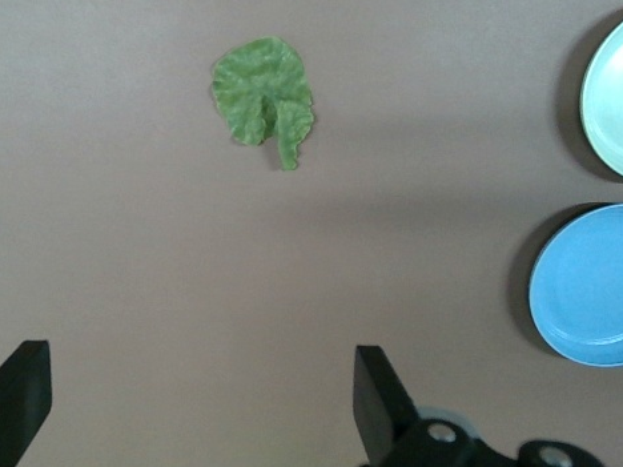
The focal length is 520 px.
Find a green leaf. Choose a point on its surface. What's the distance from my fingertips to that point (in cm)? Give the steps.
Where the fingertips would meet: at (203, 371), depth ~ 16.4 cm
Green leaf: at (262, 93), depth ~ 55.3 cm
Forward = object depth - fingertip depth = 55.3 - 16.4 = 38.9 cm
Right of the fingertips ~ 4.0 cm
Down from the fingertips ~ -15.0 cm
Total distance = sqrt(forward**2 + right**2 + down**2) = sqrt(38.9**2 + 4.0**2 + (-15.0)**2) = 41.9 cm
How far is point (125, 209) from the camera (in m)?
0.580
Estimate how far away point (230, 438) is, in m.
0.632
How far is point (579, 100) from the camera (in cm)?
54.0
